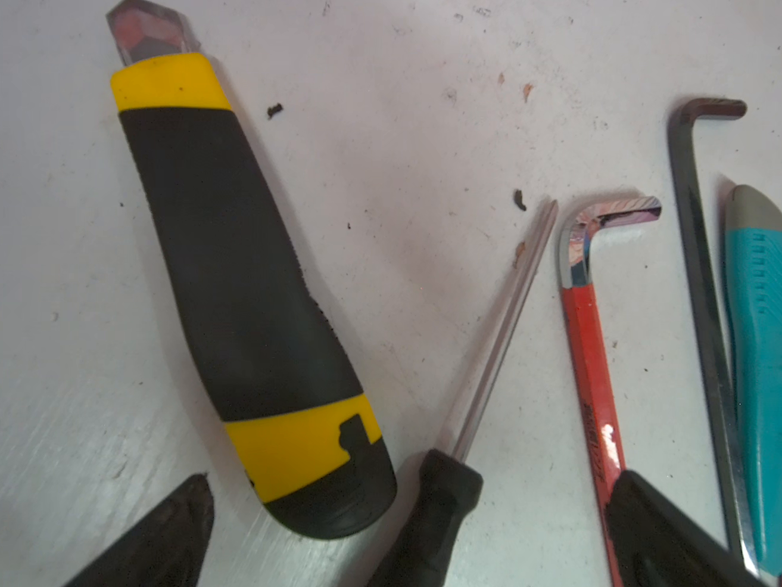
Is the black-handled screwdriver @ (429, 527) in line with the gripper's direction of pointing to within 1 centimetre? no
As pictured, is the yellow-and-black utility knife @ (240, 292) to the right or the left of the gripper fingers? left
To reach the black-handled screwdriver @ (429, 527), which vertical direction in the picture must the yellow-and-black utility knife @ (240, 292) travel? down
